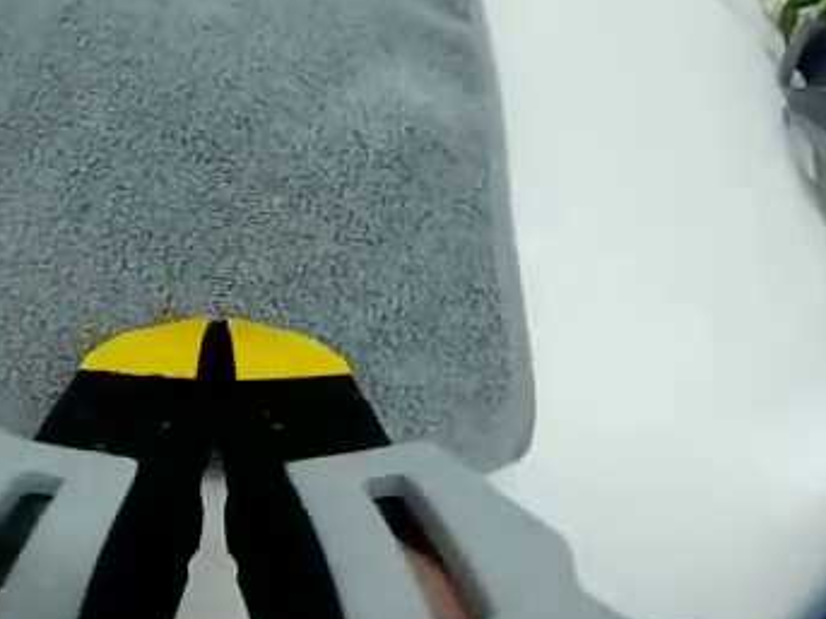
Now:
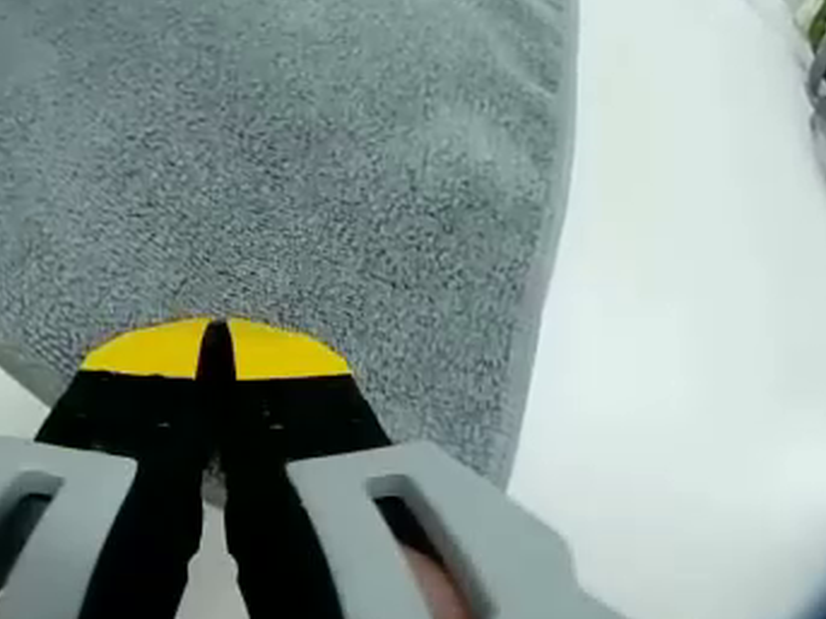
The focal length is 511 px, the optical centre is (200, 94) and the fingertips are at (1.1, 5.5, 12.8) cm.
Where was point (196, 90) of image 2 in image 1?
[125, 107]
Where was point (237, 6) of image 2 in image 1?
[142, 11]
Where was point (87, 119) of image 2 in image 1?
[24, 163]
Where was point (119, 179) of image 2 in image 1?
[73, 216]
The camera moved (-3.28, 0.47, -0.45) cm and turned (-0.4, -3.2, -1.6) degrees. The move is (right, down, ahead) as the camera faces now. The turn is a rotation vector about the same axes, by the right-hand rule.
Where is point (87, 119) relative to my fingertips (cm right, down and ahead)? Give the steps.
In image 1: (24, 163)
Lens distortion: too large to triangulate
Depth ≈ 15.3 cm
Right of the camera = (x - centre x) * depth / focal length = (87 - 200) * 15.3 / 511 = -3.4 cm
Down from the camera = (y - centre y) * depth / focal length = (119 - 94) * 15.3 / 511 = 0.7 cm
Offset = (right, down, depth) - fingertips = (-3.4, 0.7, 15.3) - (1.1, 5.5, 12.8) = (-4.5, -4.8, 2.5) cm
Would closing now pinch that exact spot? no
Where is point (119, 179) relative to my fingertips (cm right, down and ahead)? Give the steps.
In image 1: (73, 216)
Lens distortion: too large to triangulate
Depth ≈ 14.3 cm
Right of the camera = (x - centre x) * depth / focal length = (119 - 200) * 14.3 / 511 = -2.3 cm
Down from the camera = (y - centre y) * depth / focal length = (179 - 94) * 14.3 / 511 = 2.4 cm
Offset = (right, down, depth) - fingertips = (-2.3, 2.4, 14.3) - (1.1, 5.5, 12.8) = (-3.4, -3.1, 1.5) cm
Would closing now pinch that exact spot? no
